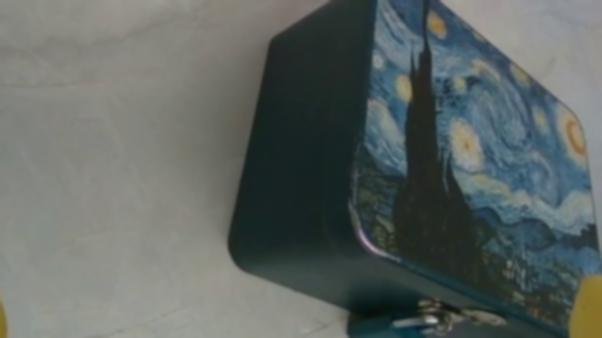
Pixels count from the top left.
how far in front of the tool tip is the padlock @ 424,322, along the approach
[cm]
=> 10.2
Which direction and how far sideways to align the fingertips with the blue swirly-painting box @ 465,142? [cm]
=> right by 7.5
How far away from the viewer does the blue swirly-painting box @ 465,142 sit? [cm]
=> 23.5
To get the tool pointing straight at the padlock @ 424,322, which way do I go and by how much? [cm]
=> right by 5.9, down by 11.8
